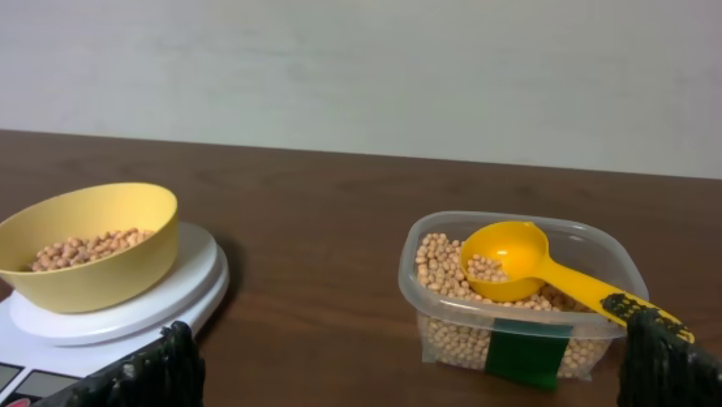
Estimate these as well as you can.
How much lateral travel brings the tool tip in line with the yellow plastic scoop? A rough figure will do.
Right by 3 in
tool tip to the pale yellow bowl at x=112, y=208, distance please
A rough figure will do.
14 in
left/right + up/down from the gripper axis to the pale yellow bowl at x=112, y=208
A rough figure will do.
Left by 9 in and down by 3 in
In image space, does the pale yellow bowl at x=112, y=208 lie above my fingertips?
Yes
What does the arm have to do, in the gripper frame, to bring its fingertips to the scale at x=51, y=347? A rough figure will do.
Left by 9 in, down by 5 in and forward by 6 in
